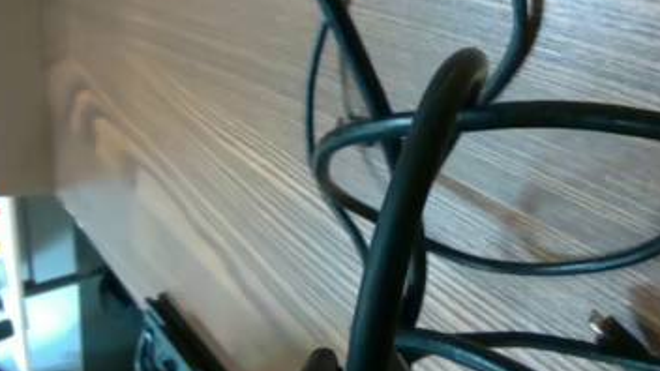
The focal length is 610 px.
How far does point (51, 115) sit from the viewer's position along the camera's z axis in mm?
874

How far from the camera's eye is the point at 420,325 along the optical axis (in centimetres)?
32.4

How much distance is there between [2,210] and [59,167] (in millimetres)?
1240

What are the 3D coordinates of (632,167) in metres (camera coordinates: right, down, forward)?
(0.110, -0.006, 0.214)

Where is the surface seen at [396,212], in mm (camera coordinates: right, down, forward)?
(9, 4, 82)

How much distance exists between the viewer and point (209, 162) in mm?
492

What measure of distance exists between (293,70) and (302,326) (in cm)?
17.5

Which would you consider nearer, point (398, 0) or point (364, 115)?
point (398, 0)

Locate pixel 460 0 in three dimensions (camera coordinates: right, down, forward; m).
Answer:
(0.058, -0.081, 0.261)

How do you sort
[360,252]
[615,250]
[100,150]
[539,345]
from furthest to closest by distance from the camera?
[100,150] > [360,252] > [539,345] > [615,250]

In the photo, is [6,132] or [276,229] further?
[6,132]

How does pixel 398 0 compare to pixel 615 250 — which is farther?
pixel 398 0

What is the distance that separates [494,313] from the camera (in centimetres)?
28.1

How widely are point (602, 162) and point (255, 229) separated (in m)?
0.278

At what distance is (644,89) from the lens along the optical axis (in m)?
0.205

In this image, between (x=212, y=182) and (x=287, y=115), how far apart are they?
13.3 centimetres

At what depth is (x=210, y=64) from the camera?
1.504ft

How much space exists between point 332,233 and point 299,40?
0.118 metres

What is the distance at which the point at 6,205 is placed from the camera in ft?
6.331

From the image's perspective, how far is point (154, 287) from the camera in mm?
653

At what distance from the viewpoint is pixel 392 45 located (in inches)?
11.80

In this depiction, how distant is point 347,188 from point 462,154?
0.300 feet

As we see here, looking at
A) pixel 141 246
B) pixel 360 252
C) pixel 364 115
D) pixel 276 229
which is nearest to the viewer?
pixel 364 115
